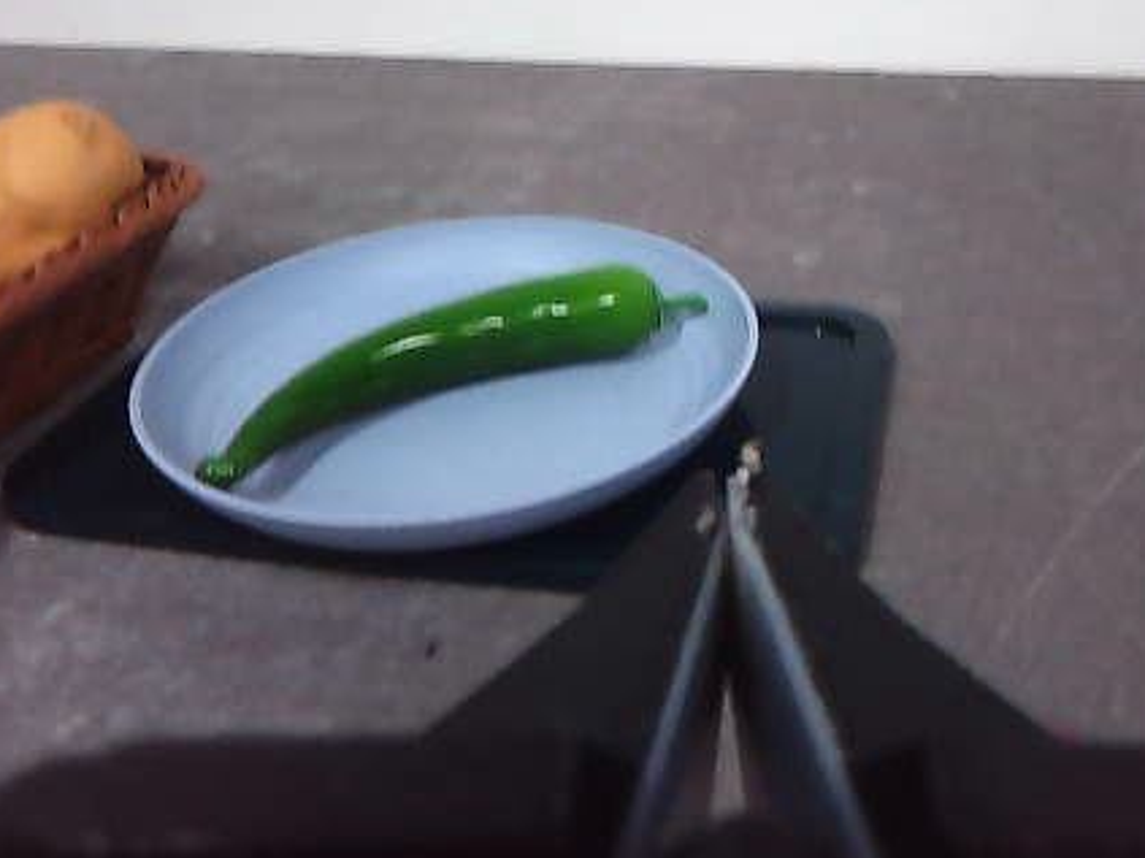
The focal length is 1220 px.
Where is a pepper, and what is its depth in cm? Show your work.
Position in the image: (450, 358)
Opposite edges: (245, 424), (660, 288)
Size in the image = sqrt((660 - 245)**2 + (424 - 288)**2) = 437 px
Actual size ~ 14.1 cm
Distance from the camera = focal length * actual size / size in the image = 1220 * 14.1 / 437 = 39.4 cm
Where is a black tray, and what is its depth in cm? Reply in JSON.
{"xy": [829, 410], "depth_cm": 41.0}
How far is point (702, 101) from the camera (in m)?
0.709
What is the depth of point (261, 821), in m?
0.053
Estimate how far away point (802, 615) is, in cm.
9.6
